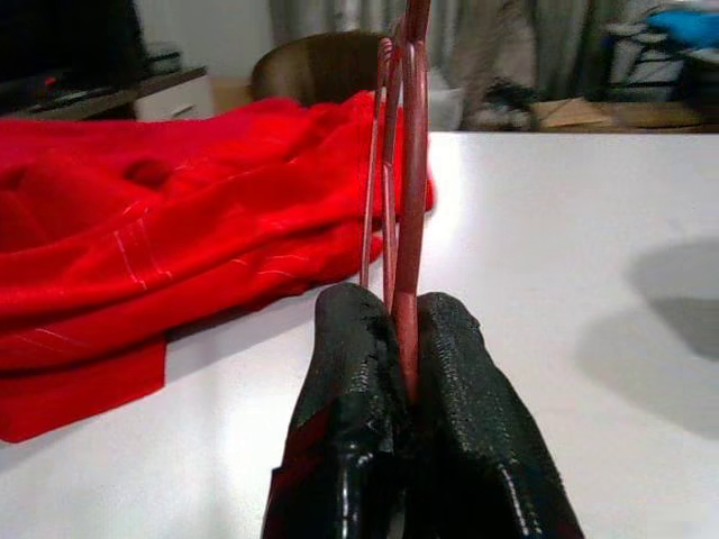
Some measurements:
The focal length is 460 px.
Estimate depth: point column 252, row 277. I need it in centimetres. 27.6 cm or so.
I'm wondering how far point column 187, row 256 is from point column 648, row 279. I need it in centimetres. My estimate is 30.2 cm.
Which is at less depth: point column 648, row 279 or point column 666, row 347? Point column 666, row 347 is the nearer one.
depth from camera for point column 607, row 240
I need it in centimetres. That's 36.1 cm.
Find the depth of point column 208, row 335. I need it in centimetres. Approximately 27.7 cm.
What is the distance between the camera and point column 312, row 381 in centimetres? 6.9 cm.
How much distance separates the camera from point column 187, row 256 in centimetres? It's roughly 27.0 cm from the lens.
